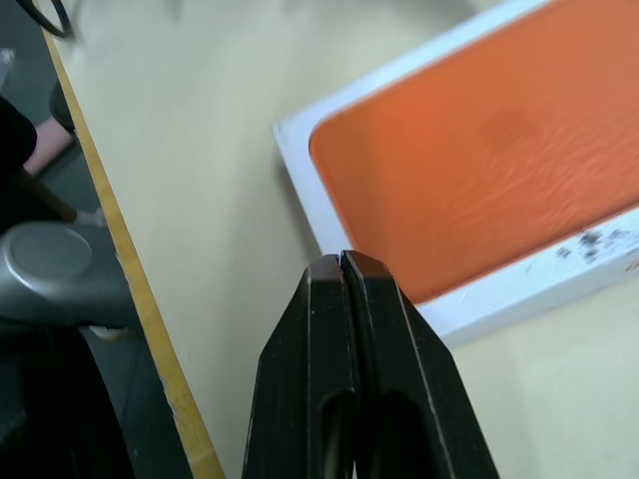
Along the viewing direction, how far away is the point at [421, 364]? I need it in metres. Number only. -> 0.060
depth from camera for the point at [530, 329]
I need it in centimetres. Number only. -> 11.0
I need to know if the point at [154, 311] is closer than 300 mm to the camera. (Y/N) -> Y
